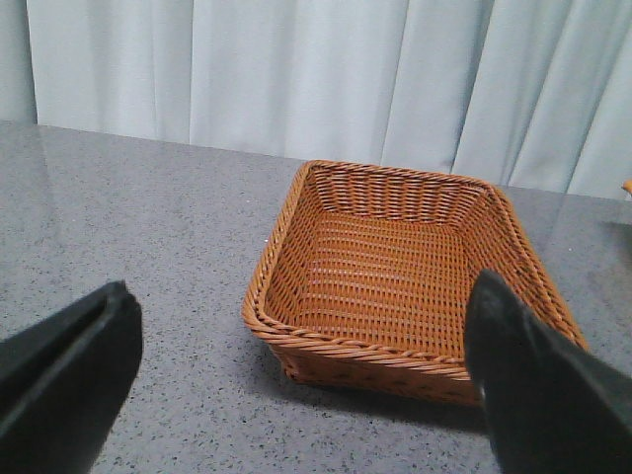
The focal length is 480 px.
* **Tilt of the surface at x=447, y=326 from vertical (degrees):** 89
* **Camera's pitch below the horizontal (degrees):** 29
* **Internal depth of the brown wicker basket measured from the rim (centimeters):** 5.6
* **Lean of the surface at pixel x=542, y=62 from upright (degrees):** 2
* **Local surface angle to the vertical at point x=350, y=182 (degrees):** 14
